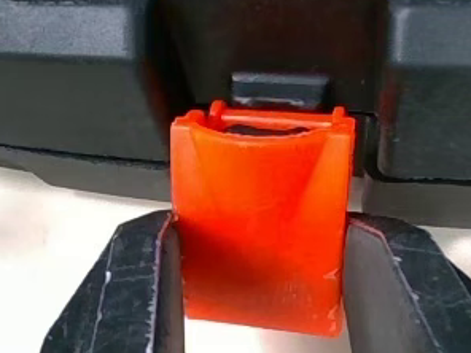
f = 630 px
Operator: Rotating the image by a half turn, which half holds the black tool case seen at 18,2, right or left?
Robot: right
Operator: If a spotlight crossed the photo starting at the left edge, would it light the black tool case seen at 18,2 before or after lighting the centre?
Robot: before
